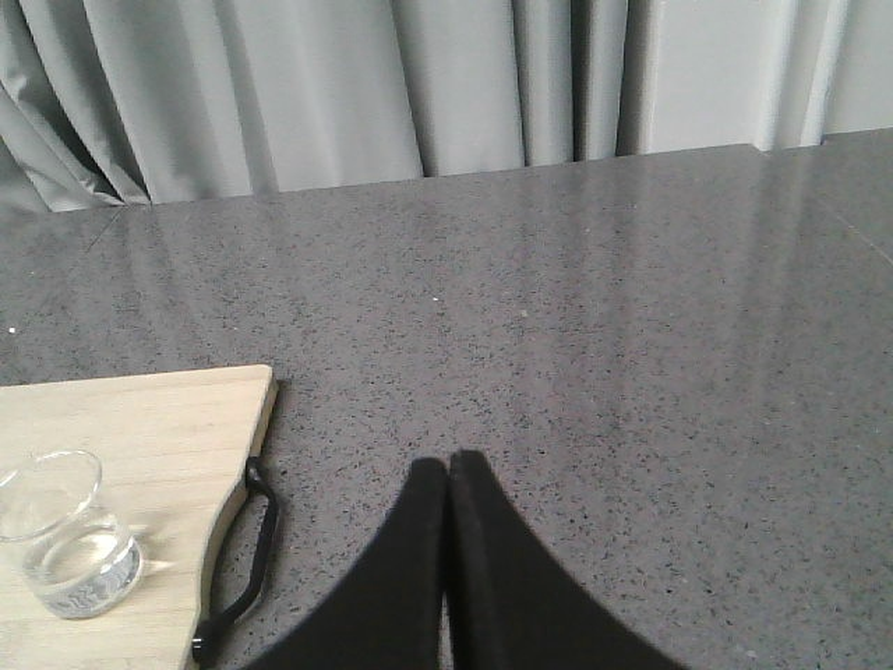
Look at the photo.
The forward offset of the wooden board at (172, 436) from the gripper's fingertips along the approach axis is 0.26 m.
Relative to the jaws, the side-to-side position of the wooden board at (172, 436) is 0.16 m to the left.
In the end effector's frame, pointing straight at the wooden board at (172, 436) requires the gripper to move down.
